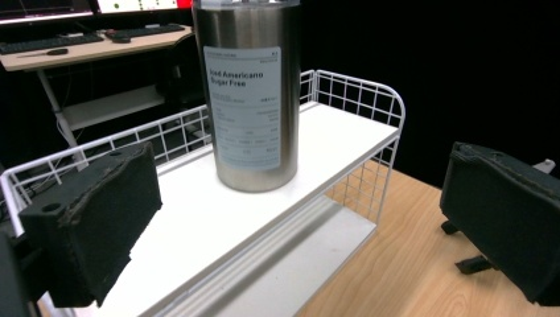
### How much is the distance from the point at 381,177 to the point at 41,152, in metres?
That's roughly 2.059 metres.

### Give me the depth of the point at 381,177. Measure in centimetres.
About 63.2 centimetres.

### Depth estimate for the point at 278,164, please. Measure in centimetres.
About 27.0 centimetres.

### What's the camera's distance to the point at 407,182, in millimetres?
618 millimetres, roughly.

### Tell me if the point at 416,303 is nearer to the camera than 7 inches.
no

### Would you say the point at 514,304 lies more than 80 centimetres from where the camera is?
no

